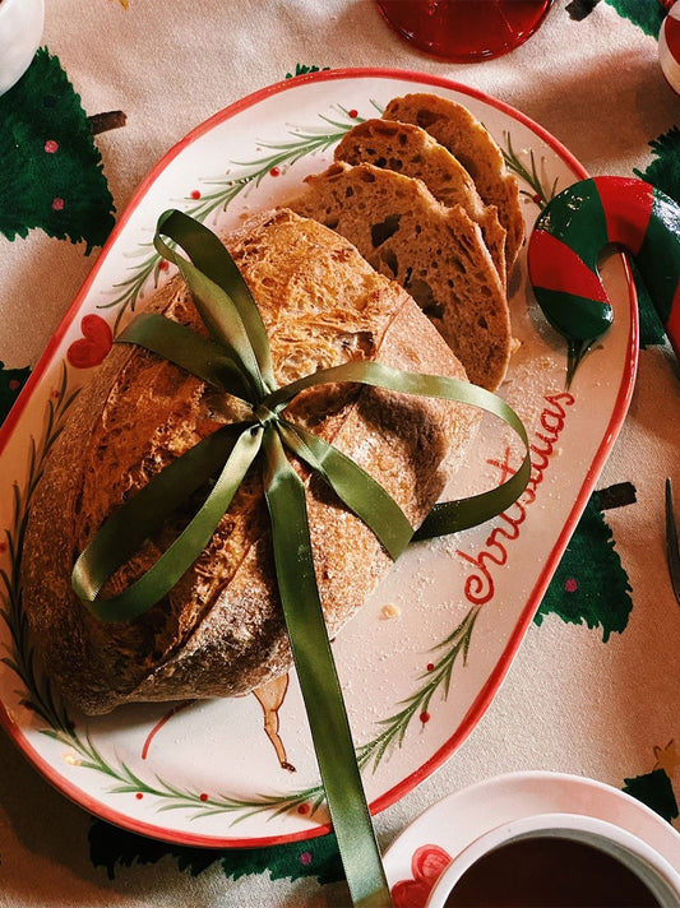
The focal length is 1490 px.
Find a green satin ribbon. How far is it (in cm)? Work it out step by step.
Position in the image: (282, 496)
Endpoints: (195, 221), (379, 904)
Span in the image = sqrt((379 - 195)**2 + (904 - 221)**2) = 707 px
True span ~ 28.0 cm
Distance = focal length * true span / span in the image = 1490 * 28.0 / 707 = 59.0 cm
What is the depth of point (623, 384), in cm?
69.1
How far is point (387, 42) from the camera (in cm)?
75.3
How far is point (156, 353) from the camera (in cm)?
60.9
